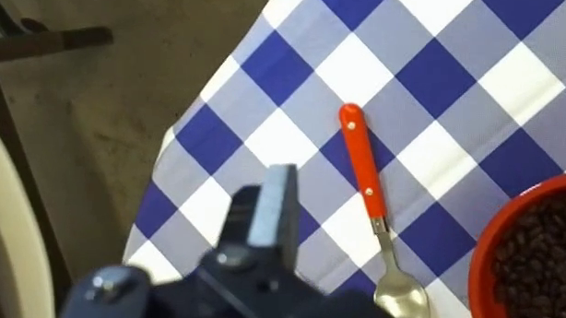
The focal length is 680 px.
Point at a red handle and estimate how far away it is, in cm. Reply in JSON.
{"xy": [354, 126], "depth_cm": 48.5}
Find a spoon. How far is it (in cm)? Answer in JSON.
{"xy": [399, 294], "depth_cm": 50.0}
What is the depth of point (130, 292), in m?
0.102
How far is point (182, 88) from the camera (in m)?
1.347
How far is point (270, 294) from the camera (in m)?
0.104
